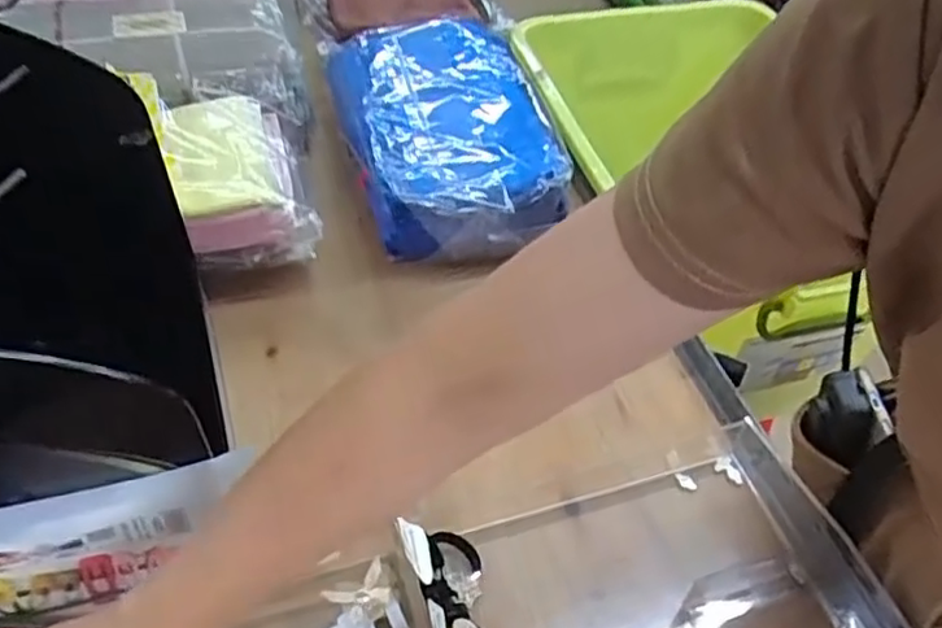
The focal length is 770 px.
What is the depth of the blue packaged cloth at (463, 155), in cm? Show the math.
Opposite edges: (415, 23), (497, 257)
Real span ≈ 27.4 cm
Span in the image = √((497 − 415)² + (257 − 23)²) = 248 px
Depth = focal length × real span / span in the image = 770 × 27.4 / 248 = 85.1 cm
